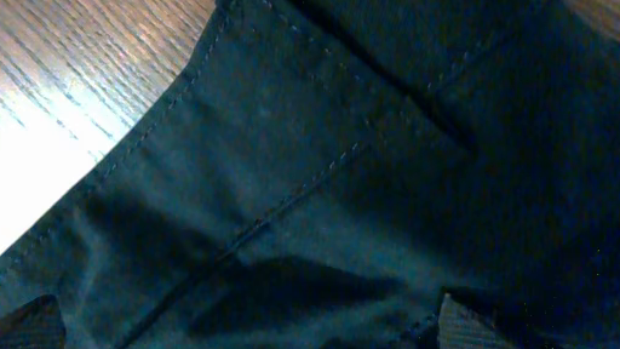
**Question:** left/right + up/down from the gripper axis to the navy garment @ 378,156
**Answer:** 3.3 cm right, 3.2 cm up

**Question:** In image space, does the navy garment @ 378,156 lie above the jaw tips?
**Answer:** yes

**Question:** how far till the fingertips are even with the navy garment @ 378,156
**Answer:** 2.2 cm

